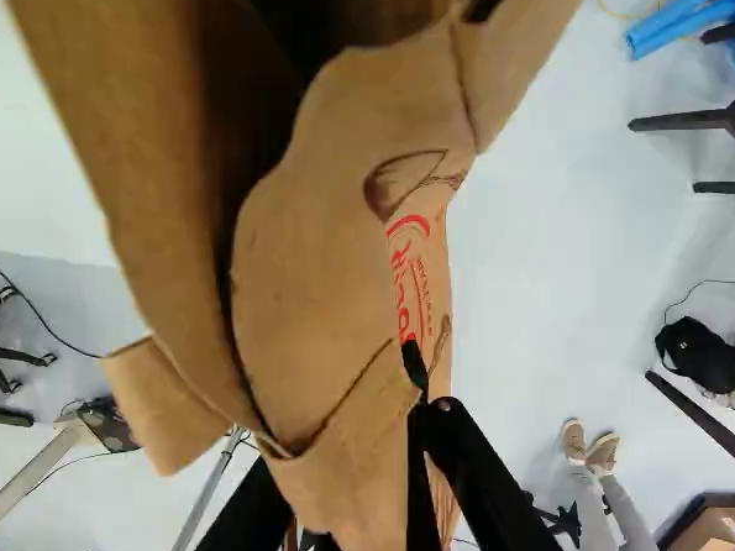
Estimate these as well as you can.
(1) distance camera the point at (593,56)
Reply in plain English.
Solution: The scene depth at the point at (593,56) is 96 centimeters.
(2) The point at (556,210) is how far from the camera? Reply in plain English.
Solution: The camera is separated from the point at (556,210) by 116 centimeters.
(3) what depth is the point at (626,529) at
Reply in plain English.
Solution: The point at (626,529) has a depth from the camera of 133 centimeters.
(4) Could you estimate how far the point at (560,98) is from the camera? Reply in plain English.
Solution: In camera coordinates, the point at (560,98) has a depth of 102 centimeters.
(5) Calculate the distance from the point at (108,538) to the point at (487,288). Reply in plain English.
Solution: Measured point to point, the point at (108,538) and the point at (487,288) are 318 centimeters apart.
